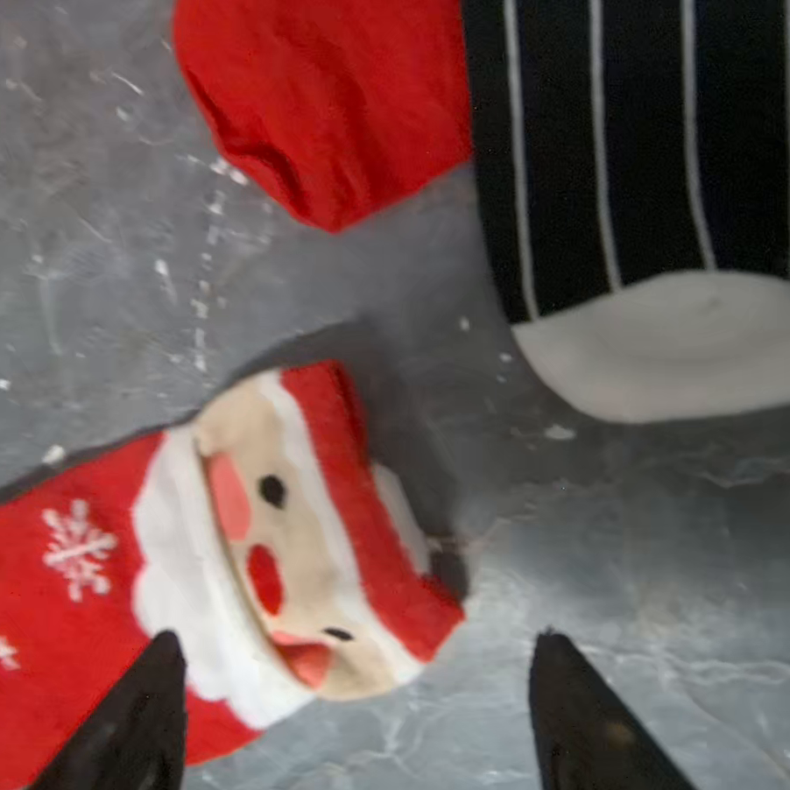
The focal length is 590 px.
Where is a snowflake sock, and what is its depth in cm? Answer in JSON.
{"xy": [320, 24], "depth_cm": 13.8}
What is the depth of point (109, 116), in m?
0.164
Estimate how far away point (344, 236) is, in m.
0.147
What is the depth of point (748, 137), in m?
0.115
